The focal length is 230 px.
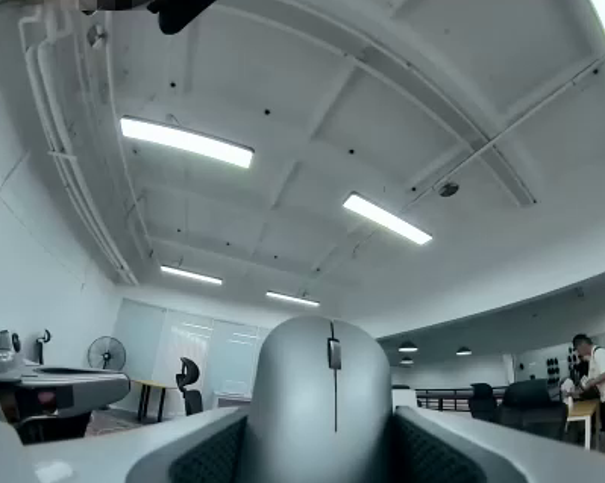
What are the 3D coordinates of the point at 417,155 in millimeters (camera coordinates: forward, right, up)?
(2662, 1396, 1129)

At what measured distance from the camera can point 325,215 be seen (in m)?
4.04

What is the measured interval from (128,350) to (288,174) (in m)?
5.03

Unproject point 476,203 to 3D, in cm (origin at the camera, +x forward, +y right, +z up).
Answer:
(298.5, 261.0, 69.8)

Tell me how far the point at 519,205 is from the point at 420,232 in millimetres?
1759

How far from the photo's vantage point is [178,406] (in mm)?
3889

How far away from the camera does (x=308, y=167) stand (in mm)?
3228

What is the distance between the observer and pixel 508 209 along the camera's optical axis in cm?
273.8

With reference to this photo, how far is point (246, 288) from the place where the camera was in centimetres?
601.2

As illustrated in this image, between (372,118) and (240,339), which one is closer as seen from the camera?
(372,118)

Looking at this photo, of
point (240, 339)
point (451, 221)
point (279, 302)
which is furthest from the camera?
point (279, 302)

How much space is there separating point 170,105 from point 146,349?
4.79m

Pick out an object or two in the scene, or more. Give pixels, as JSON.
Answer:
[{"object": "grey mouse", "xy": [328, 423]}]

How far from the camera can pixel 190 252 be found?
530.2 cm

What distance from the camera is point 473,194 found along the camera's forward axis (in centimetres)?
286.4

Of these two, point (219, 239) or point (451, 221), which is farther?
point (219, 239)

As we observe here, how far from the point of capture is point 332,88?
2181 mm

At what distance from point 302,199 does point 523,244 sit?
3378 millimetres
